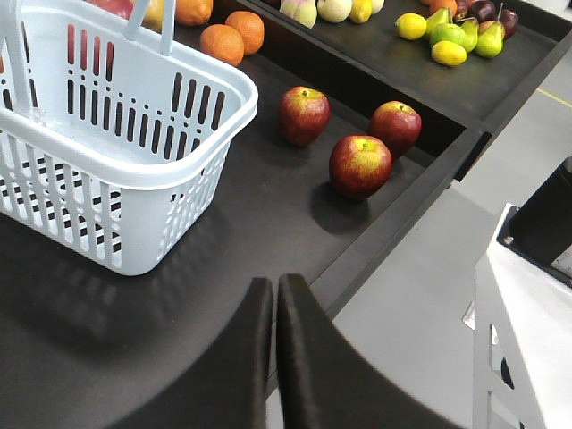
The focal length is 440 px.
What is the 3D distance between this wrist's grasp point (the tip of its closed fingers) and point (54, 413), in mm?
278

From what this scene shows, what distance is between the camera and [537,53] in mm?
1328

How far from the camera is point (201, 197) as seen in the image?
44.1cm

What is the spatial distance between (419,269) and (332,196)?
1164 millimetres

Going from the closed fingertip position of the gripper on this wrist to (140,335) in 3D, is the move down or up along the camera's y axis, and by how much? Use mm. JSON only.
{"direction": "down", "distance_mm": 85}

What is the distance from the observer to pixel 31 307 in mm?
368

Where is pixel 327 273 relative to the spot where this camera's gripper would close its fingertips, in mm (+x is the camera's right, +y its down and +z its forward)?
(46, 36, 272)

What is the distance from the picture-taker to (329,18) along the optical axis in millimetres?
1073

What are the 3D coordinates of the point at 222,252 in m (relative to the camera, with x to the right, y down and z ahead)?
(-0.056, 0.057, 0.466)

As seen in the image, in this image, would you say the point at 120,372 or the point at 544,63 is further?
the point at 544,63

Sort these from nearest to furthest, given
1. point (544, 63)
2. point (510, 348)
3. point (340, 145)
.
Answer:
point (510, 348) → point (340, 145) → point (544, 63)

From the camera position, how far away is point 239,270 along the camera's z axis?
0.455 meters

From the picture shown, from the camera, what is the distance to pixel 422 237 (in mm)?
1744

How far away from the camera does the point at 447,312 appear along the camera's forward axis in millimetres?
1506

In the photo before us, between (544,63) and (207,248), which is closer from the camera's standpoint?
(207,248)

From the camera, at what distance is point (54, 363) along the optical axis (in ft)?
1.121

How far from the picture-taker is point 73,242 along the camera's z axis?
1.294 feet

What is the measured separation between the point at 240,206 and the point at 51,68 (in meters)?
0.257

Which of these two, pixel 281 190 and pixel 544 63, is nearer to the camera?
pixel 281 190

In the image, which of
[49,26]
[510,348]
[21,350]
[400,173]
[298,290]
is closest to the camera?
[298,290]

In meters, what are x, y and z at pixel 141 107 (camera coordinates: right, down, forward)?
(-0.146, -0.099, 0.488)

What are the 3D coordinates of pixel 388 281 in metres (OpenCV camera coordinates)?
(0.393, 0.288, 1.552)

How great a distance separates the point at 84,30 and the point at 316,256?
1.136ft

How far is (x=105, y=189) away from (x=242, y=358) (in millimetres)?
277

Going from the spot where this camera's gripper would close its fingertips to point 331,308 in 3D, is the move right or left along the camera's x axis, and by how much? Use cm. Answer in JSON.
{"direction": "right", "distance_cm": 4.6}

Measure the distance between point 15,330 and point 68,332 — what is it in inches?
1.49

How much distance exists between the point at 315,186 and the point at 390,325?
975 mm
